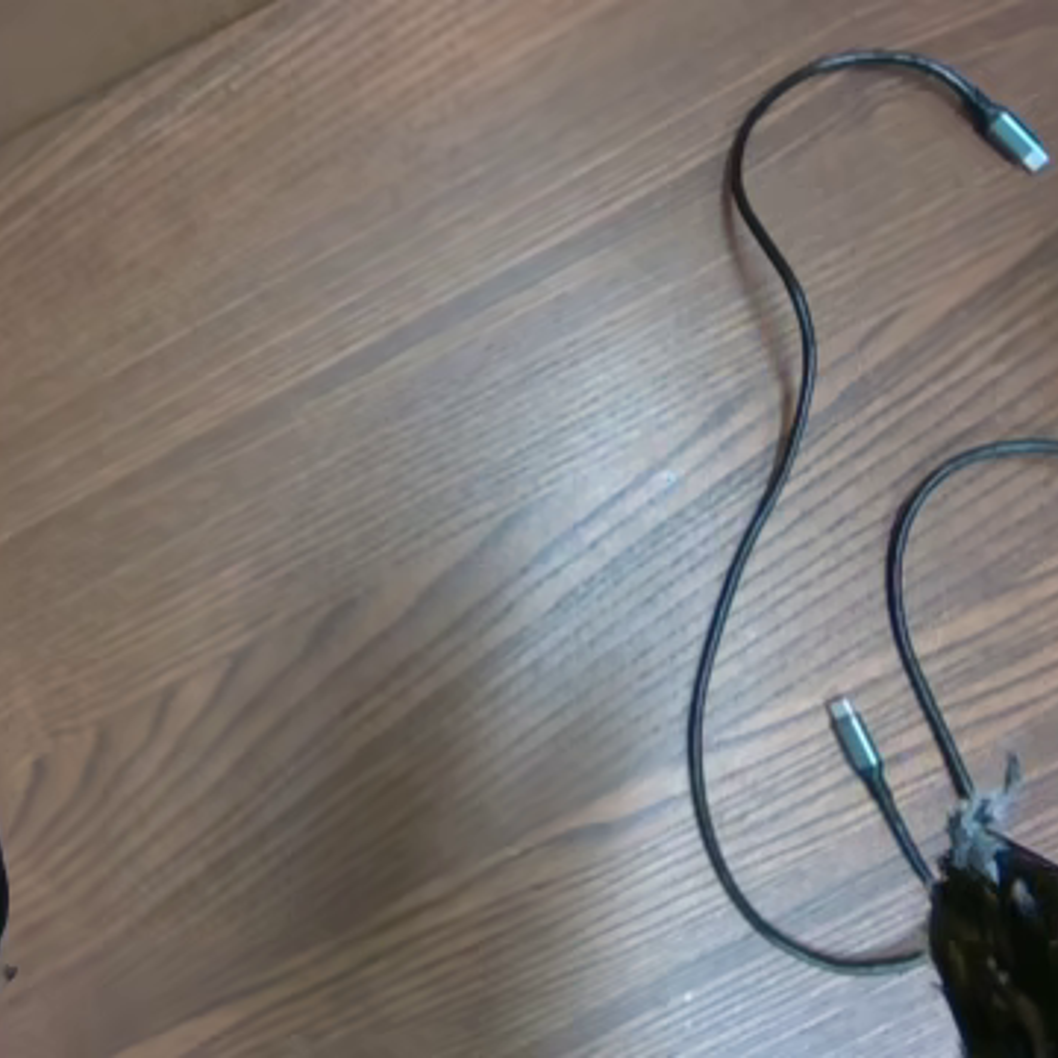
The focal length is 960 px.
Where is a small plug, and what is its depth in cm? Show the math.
Location: (1003, 130)
Edge pixels: (989, 113), (1041, 165)
Span in the image = sqrt((1041 - 989)^2 + (165 - 113)^2) = 74 px
Actual span: about 3.1 cm
Depth = focal length * actual span / span in the image = 960 * 3.1 / 74 = 40.2 cm
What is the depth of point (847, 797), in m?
0.381
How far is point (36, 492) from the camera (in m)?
0.410
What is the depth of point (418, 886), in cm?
38.6
